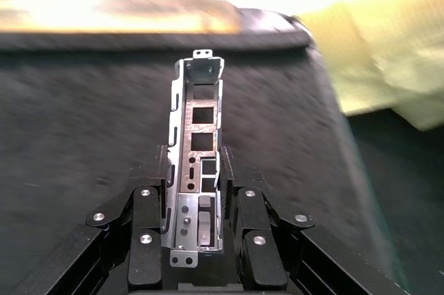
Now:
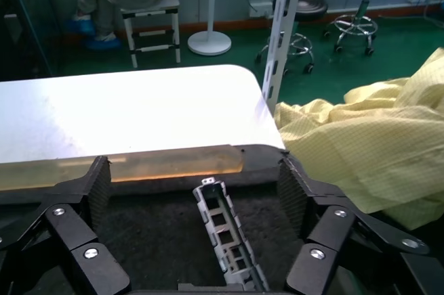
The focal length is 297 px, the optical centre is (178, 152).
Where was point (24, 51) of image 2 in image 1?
out of view
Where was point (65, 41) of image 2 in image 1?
out of view
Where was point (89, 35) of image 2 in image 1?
out of view
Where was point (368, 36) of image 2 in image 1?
out of view
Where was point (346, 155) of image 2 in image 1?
[364, 31]
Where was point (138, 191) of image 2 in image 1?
[89, 46]
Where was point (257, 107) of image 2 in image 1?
out of view
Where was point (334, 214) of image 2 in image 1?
on the gripper
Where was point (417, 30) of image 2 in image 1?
out of view
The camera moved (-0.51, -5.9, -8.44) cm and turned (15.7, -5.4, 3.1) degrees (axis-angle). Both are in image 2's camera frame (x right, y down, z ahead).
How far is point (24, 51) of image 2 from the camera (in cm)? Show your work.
Match in image 1: out of view, so can't triangulate
Depth by eye ~ 169.6 cm
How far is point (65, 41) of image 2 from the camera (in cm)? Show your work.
Match in image 1: out of view, so can't triangulate
Depth by eye ~ 225.3 cm
